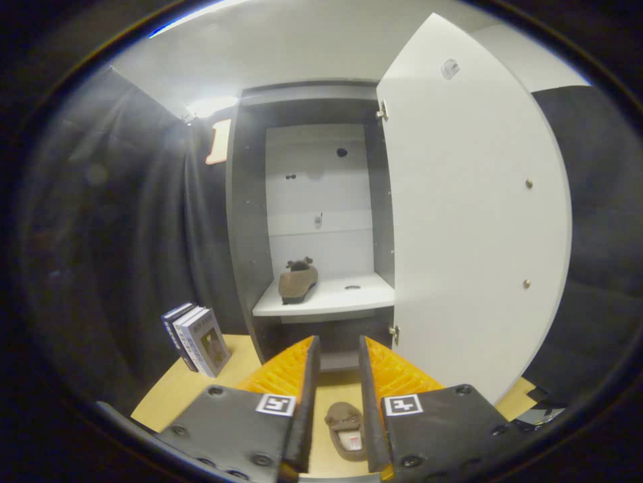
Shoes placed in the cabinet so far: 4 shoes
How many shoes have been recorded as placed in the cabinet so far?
4 shoes
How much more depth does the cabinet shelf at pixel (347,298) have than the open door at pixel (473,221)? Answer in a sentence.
Along the depth axis, the cabinet shelf at pixel (347,298) lies beyond the open door at pixel (473,221) by 29.4 centimetres.
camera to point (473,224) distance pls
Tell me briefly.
In camera coordinates, point (473,224) has a depth of 20.5 centimetres.
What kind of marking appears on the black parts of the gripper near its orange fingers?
Square black-and-white fiducial markers
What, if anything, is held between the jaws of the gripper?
The gripper does not appear to be holding anything, as its jaws are open.
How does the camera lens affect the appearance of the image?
The wide-angle lens bends straight edges into curves and leaves the corners of the image dark.
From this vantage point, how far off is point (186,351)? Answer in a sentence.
From where the picture was taken, point (186,351) is about 51.7 centimetres away.
